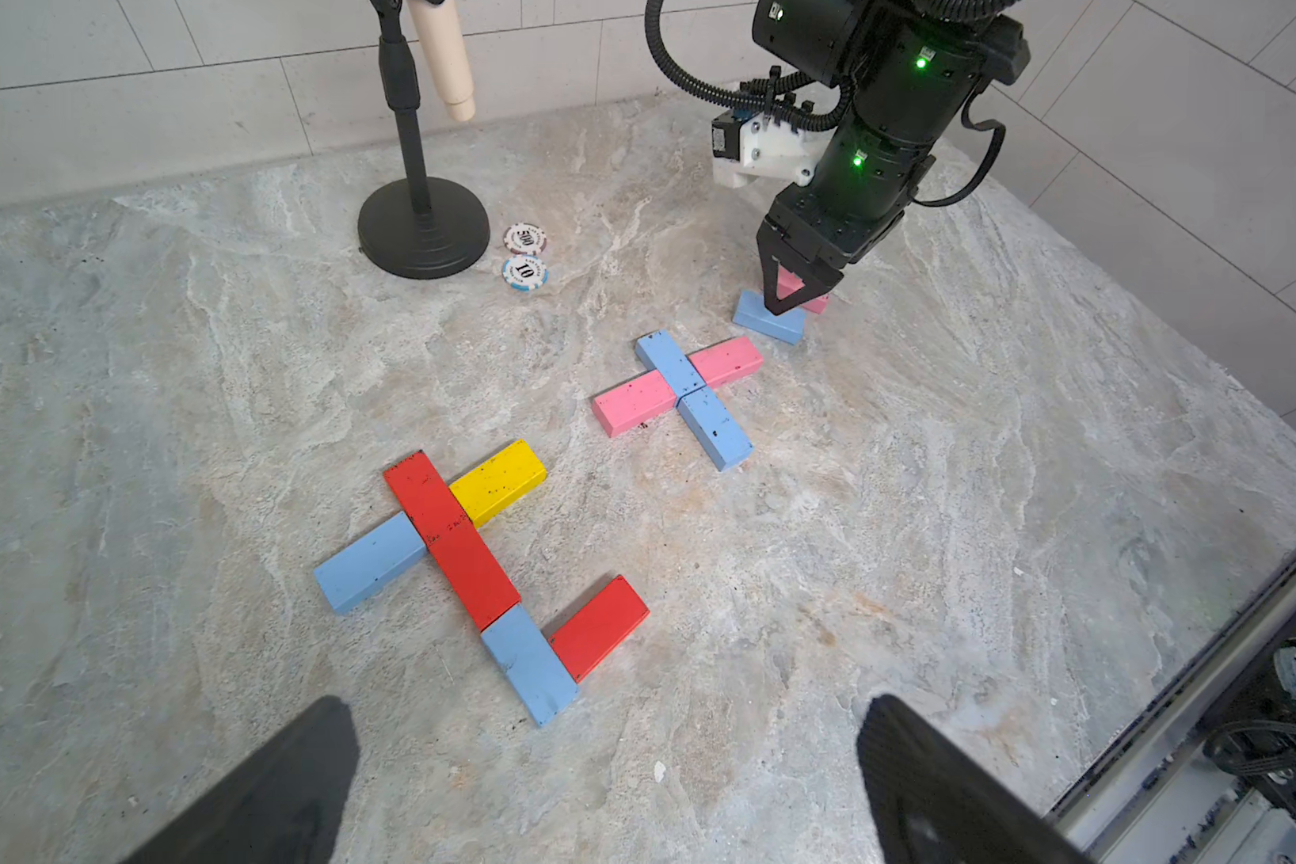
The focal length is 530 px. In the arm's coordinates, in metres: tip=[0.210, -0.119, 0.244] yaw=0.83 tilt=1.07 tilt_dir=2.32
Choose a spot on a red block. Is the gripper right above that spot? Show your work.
Red block: at (602, 624)
Spot straight below the gripper: (550, 766)
Offset right in the picture ≈ 0.028 m
Offset up in the picture ≈ 0.069 m
Picture right, in the arm's axes = (cos(yaw), sin(yaw)) = (cos(0.83), sin(0.83)) = (0.675, 0.738)
Picture up, in the arm's axes = (-sin(yaw), cos(yaw)) = (-0.738, 0.675)
Move = offset right × picture right + offset up × picture up = 0.028 × (0.675, 0.738) + 0.069 × (-0.738, 0.675) = (-0.032, 0.067) m
New position = tip + move = (0.210, -0.119) + (-0.032, 0.067) = (0.178, -0.052) m
Distance to move = √((-0.032)² + 0.067²) = 0.074 m
Lined up (within 0.02 m)? 0.074 ≥ 0.02, so no
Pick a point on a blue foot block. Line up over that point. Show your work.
Blue foot block: at (528, 660)
Spot straight below the gripper: (550, 766)
Offset right in the picture ≈ -0.016 m
Offset up in the picture ≈ 0.048 m
Picture right, in the arm's axes = (cos(yaw), sin(yaw)) = (cos(0.83), sin(0.83)) = (0.675, 0.738)
Picture up, in the arm's axes = (-sin(yaw), cos(yaw)) = (-0.738, 0.675)
Move = offset right × picture right + offset up × picture up = -0.016 × (0.675, 0.738) + 0.048 × (-0.738, 0.675) = (-0.046, 0.021) m
New position = tip + move = (0.210, -0.119) + (-0.046, 0.021) = (0.164, -0.098) m
Distance to move = √((-0.046)² + 0.021²) = 0.051 m
Lined up before the move (within 0.02 m)? 0.051 ≥ 0.02, so no
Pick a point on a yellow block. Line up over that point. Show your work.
Yellow block: at (512, 473)
Spot straight below the gripper: (550, 766)
Offset right in the picture ≈ -0.035 m
Offset up in the picture ≈ 0.160 m
Picture right, in the arm's axes = (cos(yaw), sin(yaw)) = (cos(0.83), sin(0.83)) = (0.675, 0.738)
Picture up, in the arm's axes = (-sin(yaw), cos(yaw)) = (-0.738, 0.675)
Move = offset right × picture right + offset up × picture up = -0.035 × (0.675, 0.738) + 0.160 × (-0.738, 0.675) = (-0.142, 0.082) m
New position = tip + move = (0.210, -0.119) + (-0.142, 0.082) = (0.068, -0.037) m
Distance to move = √((-0.142)² + 0.082²) = 0.164 m
Lined up before the move (within 0.02 m)? 0.164 ≥ 0.02, so no
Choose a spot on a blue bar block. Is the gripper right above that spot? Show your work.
Blue bar block: at (723, 439)
Spot straight below the gripper: (550, 766)
Offset right in the picture ≈ 0.121 m
Offset up in the picture ≈ 0.197 m
Picture right, in the arm's axes = (cos(yaw), sin(yaw)) = (cos(0.83), sin(0.83)) = (0.675, 0.738)
Picture up, in the arm's axes = (-sin(yaw), cos(yaw)) = (-0.738, 0.675)
Move = offset right × picture right + offset up × picture up = 0.121 × (0.675, 0.738) + 0.197 × (-0.738, 0.675) = (-0.064, 0.222) m
New position = tip + move = (0.210, -0.119) + (-0.064, 0.222) = (0.146, 0.103) m
Distance to move = √((-0.064)² + 0.222²) = 0.231 m
Lined up (within 0.02 m)? 0.231 ≥ 0.02, so no
